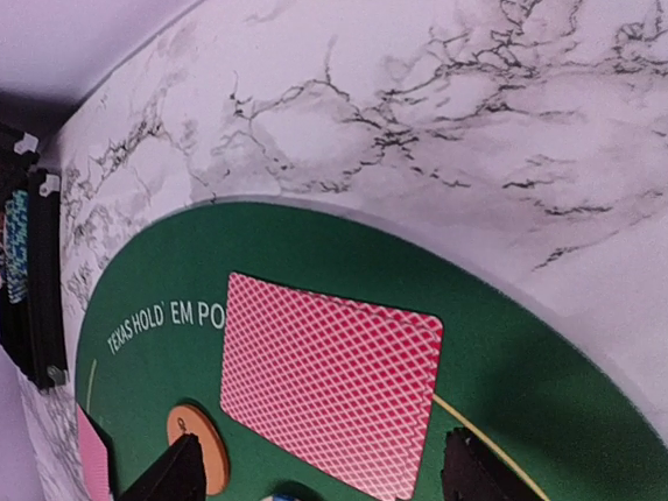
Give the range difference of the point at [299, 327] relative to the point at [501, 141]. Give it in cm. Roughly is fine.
4

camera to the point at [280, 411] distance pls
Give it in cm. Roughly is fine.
14

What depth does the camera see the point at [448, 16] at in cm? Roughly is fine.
11

